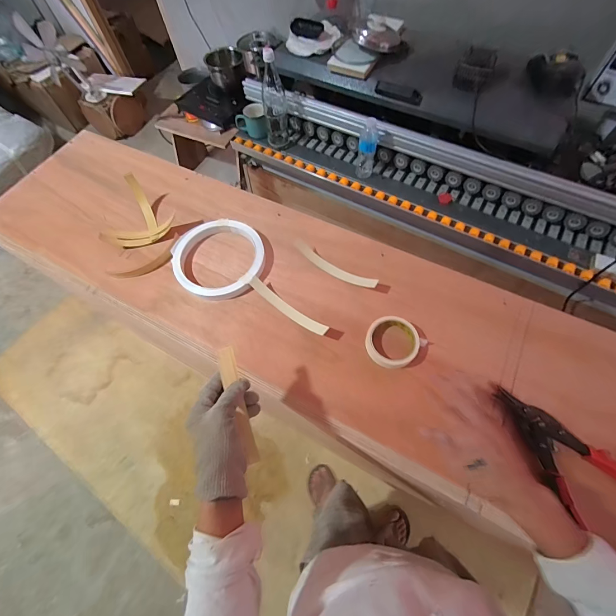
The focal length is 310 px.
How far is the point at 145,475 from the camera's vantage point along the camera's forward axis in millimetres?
1295

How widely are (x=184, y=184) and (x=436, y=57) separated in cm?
94.2

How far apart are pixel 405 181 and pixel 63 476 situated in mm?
1927

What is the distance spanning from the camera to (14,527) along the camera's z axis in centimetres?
128.0

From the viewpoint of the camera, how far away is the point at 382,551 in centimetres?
50.9

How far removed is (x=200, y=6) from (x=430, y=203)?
1.492 meters

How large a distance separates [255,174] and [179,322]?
3.063 ft

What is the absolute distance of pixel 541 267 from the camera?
0.931m

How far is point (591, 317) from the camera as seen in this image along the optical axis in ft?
3.410

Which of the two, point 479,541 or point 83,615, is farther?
point 83,615

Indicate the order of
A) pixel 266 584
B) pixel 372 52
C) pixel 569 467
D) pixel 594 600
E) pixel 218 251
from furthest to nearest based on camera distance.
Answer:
pixel 266 584
pixel 372 52
pixel 218 251
pixel 569 467
pixel 594 600

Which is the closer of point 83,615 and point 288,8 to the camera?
point 83,615

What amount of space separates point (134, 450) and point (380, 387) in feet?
4.428

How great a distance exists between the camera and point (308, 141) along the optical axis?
117.9 centimetres

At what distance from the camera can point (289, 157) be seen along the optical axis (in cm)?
113.6

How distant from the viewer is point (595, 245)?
0.935 m

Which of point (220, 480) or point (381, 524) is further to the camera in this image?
point (381, 524)

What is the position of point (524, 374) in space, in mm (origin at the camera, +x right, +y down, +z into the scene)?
(389, 119, 561)

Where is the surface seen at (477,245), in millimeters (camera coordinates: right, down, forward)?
(560, -208, 1031)

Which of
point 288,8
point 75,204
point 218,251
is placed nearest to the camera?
point 218,251

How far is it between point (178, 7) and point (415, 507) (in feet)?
8.198

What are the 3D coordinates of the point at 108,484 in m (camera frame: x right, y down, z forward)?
(-0.854, 0.756, 1.332)

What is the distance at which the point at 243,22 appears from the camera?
151.2 cm
